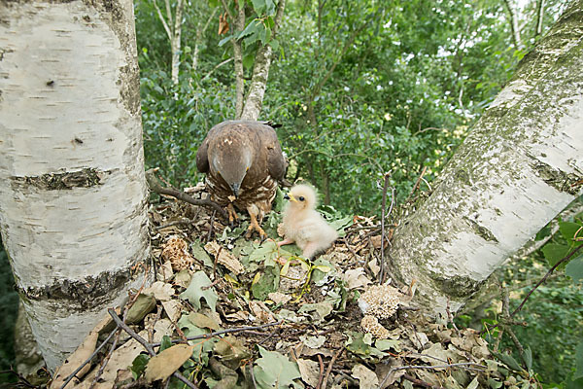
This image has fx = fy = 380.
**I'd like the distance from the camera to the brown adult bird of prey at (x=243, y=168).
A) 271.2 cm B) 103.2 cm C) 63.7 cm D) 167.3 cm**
B) 103.2 cm

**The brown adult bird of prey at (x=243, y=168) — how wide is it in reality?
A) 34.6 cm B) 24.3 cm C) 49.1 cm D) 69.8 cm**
B) 24.3 cm

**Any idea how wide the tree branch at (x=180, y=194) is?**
1.7 cm

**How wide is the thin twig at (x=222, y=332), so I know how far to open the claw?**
0.4 cm

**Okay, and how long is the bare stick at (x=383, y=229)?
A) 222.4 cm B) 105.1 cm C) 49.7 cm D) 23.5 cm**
D) 23.5 cm

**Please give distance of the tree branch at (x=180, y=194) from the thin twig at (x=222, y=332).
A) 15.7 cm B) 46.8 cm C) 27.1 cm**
B) 46.8 cm

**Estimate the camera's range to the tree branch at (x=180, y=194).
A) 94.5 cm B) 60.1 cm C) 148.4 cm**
A) 94.5 cm

